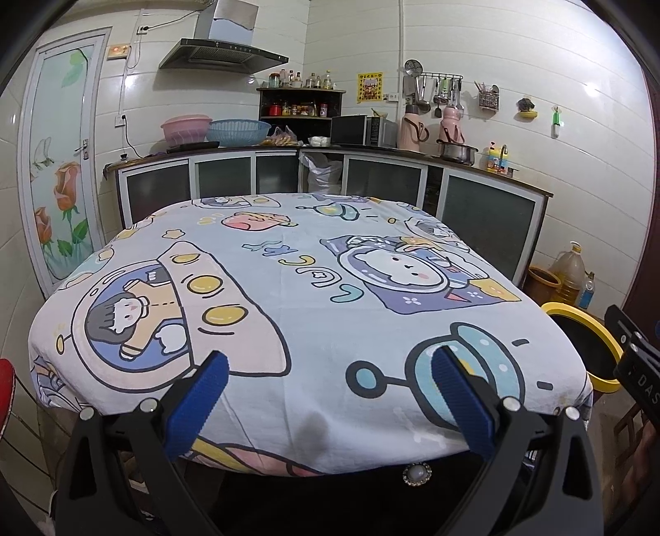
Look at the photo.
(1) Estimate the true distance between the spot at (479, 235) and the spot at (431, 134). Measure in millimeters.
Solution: about 955 millimeters
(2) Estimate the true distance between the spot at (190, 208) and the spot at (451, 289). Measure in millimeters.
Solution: about 671 millimeters
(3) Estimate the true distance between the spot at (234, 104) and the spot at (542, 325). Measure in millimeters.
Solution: about 2482 millimeters
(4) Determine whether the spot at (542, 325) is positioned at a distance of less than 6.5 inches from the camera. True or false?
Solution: false
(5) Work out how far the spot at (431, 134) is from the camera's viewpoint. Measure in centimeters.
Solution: about 163.0 centimeters
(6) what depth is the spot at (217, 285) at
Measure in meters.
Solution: about 0.298 meters
